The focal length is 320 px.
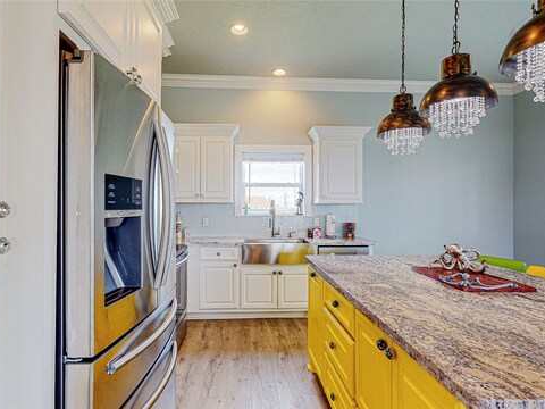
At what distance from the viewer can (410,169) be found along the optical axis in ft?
14.2

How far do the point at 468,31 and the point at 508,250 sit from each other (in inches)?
116

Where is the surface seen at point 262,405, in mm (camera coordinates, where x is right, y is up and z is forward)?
(-64, -1283, 2030)

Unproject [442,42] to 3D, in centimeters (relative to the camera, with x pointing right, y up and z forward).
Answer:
(172, 164, 329)

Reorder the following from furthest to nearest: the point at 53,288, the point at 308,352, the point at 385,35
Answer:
1. the point at 385,35
2. the point at 308,352
3. the point at 53,288

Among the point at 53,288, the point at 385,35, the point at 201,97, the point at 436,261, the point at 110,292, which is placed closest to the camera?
the point at 53,288

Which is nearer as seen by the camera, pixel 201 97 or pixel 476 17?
pixel 476 17

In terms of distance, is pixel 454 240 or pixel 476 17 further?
pixel 454 240

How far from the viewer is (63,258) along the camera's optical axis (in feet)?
3.14

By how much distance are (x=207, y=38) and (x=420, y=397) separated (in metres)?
3.27

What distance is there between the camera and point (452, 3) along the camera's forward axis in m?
2.65

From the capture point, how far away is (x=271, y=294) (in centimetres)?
354

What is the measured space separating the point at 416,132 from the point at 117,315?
2.06 metres

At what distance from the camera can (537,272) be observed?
6.83ft

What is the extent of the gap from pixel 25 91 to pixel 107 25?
53cm

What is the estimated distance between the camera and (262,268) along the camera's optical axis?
352 cm

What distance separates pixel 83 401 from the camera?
37.9 inches

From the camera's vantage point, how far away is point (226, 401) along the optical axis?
6.76ft

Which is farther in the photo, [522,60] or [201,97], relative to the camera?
[201,97]

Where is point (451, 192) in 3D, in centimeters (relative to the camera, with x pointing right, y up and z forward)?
(241, 16, 436)

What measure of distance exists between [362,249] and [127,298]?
9.31 ft

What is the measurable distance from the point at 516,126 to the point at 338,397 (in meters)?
4.47

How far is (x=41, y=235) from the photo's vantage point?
0.90 meters
